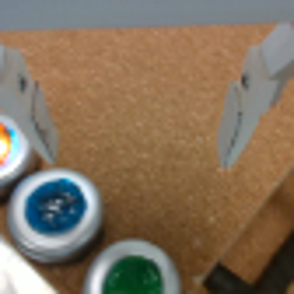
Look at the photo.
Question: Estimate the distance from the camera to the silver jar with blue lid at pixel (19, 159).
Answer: The silver jar with blue lid at pixel (19, 159) lies at roughly 28.6 centimeters from the camera.

